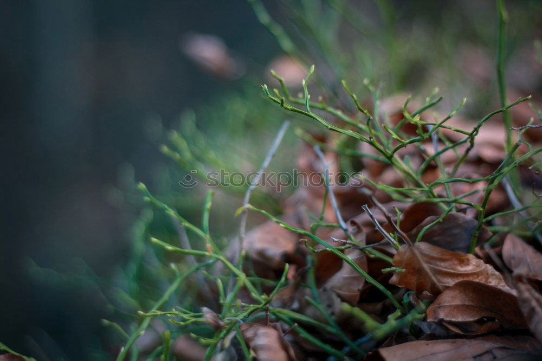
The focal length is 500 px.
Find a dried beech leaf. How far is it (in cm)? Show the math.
Location: (440, 269)
Opposite edges: (394, 264), (501, 276)
Size in pixels = sqrt((501 - 394)^2 + (276 - 264)^2) = 108 px
True size: about 5.6 cm
Distance = focal length * true size / size in pixels = 500 * 5.6 / 108 = 25.9 cm
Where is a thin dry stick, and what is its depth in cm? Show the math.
Location: (257, 181)
Opposite edges: (237, 259), (285, 120)
Size in pixels = sqrt((285 - 237)^2 + (259 - 120)^2) = 147 px
True size: about 9.6 cm
Distance = focal length * true size / size in pixels = 500 * 9.6 / 147 = 32.7 cm
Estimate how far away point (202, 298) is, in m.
0.353
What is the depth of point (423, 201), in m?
0.288
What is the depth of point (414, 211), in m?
0.293
